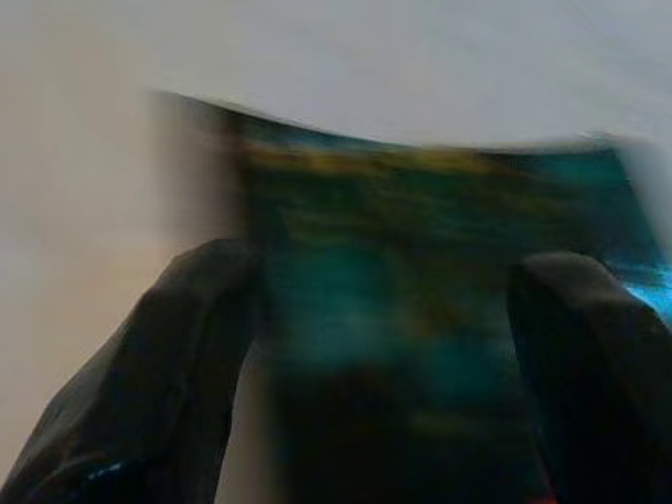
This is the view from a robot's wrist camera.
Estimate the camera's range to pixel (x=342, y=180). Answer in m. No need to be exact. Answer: 0.17
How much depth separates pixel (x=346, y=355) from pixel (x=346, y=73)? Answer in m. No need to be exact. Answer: 0.06
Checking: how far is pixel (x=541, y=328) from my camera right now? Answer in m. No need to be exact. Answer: 0.09
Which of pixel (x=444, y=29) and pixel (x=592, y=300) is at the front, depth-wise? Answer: pixel (x=592, y=300)
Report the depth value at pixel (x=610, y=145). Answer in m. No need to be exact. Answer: 0.19
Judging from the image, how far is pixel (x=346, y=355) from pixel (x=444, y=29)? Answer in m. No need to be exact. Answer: 0.13
